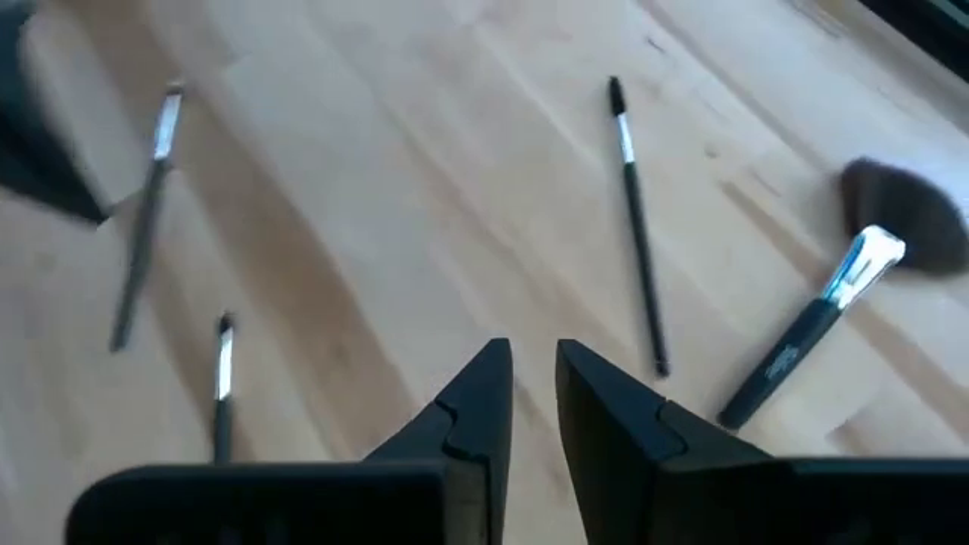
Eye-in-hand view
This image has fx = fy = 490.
What's the straight-line gap from fingertip to the fluffy-headed brush located at (827,326)?
Answer: approx. 0.162 meters
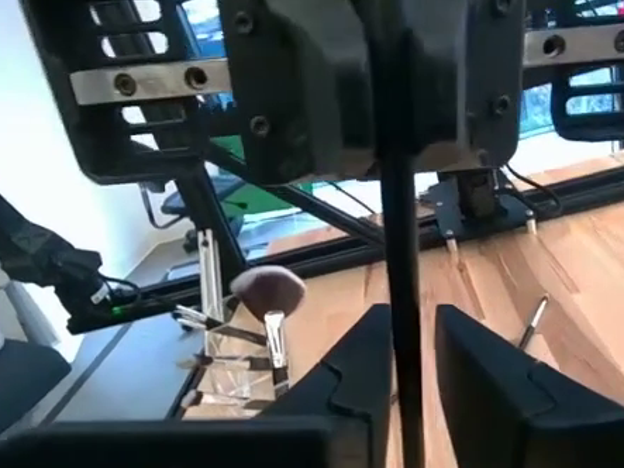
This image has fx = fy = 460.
What's the straight-line gap from fingertip to the fluffy reddish-brown brush located at (271,291)?
Answer: approx. 0.277 meters
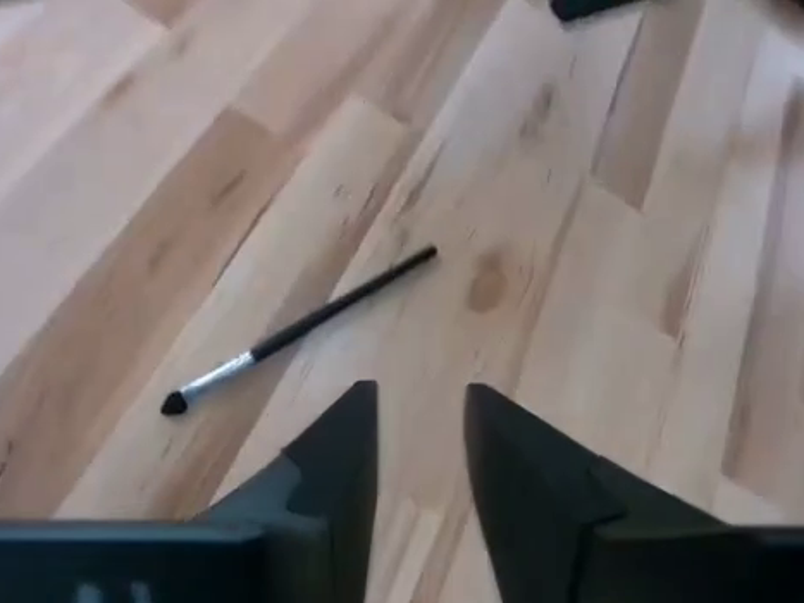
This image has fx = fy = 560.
What's the straight-line gap from fingertip to the brush located at (300,328)?
Answer: approx. 0.137 meters
